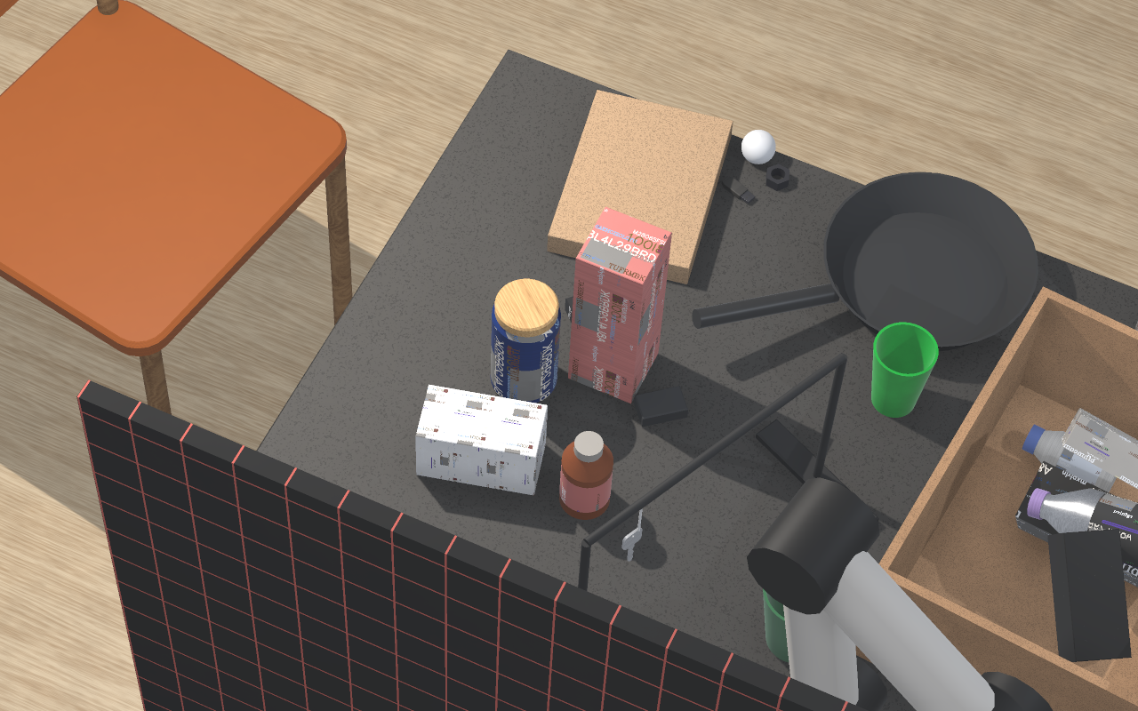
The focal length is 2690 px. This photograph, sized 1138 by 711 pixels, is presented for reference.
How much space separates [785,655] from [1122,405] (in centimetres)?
47.2

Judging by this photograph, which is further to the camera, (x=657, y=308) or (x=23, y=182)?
(x=23, y=182)

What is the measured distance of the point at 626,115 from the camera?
3104 millimetres

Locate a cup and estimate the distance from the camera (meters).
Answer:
(901, 367), 2.928 meters

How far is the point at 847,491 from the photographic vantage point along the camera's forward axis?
2352 millimetres

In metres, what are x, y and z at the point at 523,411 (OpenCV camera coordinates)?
(-0.048, 0.059, 2.818)

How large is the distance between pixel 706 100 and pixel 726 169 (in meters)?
1.071

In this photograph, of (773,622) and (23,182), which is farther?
(23,182)

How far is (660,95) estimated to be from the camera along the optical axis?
416.4 centimetres

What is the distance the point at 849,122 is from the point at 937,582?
1468 mm

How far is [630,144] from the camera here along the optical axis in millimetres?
3081

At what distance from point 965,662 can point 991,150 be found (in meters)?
1.879

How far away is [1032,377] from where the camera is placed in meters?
2.929

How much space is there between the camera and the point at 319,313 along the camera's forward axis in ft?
12.842

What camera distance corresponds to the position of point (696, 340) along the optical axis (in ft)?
9.748

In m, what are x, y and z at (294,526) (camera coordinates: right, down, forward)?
(-0.243, 0.152, 2.379)

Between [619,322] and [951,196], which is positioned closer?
[619,322]

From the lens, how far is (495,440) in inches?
110.13
